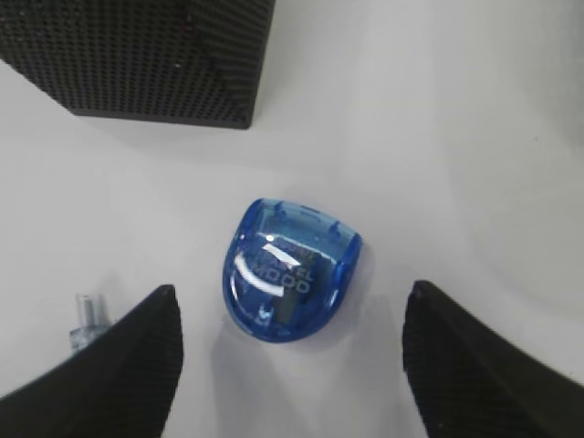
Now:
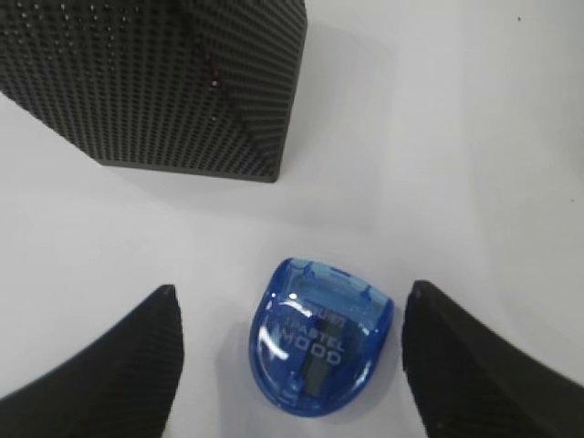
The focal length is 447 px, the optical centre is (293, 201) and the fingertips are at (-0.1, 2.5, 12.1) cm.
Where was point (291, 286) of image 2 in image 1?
[264, 225]
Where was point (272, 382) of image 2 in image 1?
[245, 313]
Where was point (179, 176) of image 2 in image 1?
[152, 124]
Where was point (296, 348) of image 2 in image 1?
[267, 279]
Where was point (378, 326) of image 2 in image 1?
[345, 257]
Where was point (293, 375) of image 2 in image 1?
[265, 305]
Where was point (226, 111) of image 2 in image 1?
[200, 58]
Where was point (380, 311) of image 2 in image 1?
[347, 244]
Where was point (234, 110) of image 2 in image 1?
[208, 57]
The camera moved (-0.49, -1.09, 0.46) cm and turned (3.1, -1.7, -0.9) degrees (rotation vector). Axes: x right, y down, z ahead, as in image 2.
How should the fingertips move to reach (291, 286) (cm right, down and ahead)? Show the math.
Same point in image 1: (264, 225)
Lens distortion: small
Corrected for the turn = (264, 225) rotated by (-3.1, 1.7, 0.9) degrees = (277, 249)
Shift in y = 249 − 286 = -37 px
Pixels from centre = 249 − 201 = 48 px
Depth = (focal length × move down − pixels from centre × move ahead) / shift = (447 × (-1.09) − 48 × 0.46) / (-37) = (-487.23 − 22.08) / (-37) = -509.31 / (-37) = 13.8 cm
Right of the camera = (x − centre x) × depth / focal length = (291 − 293) × 13.8 / 447 = -0.1 cm
Down from the camera = (y − centre y) × depth / focal length = (286 − 201) × 13.8 / 447 = 2.6 cm
From the fingertips = (right, down, depth) − fingertips = (-0.1, 2.6, 13.8) − (-0.1, 2.5, 12.1) = (0.0, 0.1, 1.7) cm
Is that point where the fingertips would close? no
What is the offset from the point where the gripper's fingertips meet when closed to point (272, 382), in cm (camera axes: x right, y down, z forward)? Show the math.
Same point in image 1: (245, 313)
Lens distortion: small
Corrected for the turn = (245, 313) rotated by (-3.1, 1.7, 0.9) degrees = (256, 338)
Shift in y = 338 − 382 = -44 px
Pixels from centre = 338 − 201 = 137 px
Depth = (focal length × move down − pixels from centre × move ahead) / shift = (447 × (-1.09) − 137 × 0.46) / (-44) = (-487.23 − 63.02) / (-44) = -550.25 / (-44) = 12.5 cm
Right of the camera = (x − centre x) × depth / focal length = (272 − 293) × 12.5 / 447 = -0.6 cm
Down from the camera = (y − centre y) × depth / focal length = (382 − 201) × 12.5 / 447 = 5.1 cm
From the fingertips = (right, down, depth) − fingertips = (-0.6, 5.1, 12.5) − (-0.1, 2.5, 12.1) = (-0.5, 2.6, 0.4) cm
Is that point where the fingertips would close? no
